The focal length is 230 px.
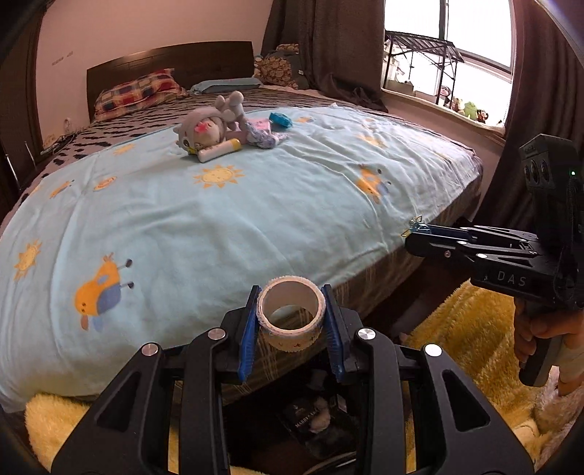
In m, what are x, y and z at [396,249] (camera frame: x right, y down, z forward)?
(0.115, 0.015, 0.228)

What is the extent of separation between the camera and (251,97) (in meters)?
1.02

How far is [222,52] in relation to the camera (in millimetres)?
1379

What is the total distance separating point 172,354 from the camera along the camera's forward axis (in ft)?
0.22

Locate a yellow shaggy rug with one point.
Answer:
(475, 329)

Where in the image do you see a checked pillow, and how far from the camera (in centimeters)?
[139, 91], 98.6 centimeters

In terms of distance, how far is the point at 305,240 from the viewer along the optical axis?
0.18m

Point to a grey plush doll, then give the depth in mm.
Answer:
[208, 128], 273 mm

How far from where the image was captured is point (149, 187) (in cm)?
22.7

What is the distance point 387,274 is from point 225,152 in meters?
0.27

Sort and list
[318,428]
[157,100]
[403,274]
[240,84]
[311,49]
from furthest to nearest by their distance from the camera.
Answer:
[240,84], [311,49], [157,100], [318,428], [403,274]

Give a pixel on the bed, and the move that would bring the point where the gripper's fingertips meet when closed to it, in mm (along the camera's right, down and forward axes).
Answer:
(226, 219), offset (-54, -48, 52)

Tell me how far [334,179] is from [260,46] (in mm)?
2188

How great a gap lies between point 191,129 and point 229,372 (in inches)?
11.89

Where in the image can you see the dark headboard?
[172, 59]

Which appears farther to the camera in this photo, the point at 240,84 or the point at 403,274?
the point at 240,84

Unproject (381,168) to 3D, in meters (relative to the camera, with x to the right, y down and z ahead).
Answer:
(0.117, -0.088, 0.269)

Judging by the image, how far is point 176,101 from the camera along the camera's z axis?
3.584ft

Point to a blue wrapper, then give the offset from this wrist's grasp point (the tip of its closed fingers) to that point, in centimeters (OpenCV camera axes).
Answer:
[280, 120], offset (-2.2, -25.1, 25.1)

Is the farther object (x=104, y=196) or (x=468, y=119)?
(x=468, y=119)

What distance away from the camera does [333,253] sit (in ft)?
0.61

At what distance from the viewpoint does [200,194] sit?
210 mm

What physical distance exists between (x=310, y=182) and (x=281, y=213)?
2.44 inches
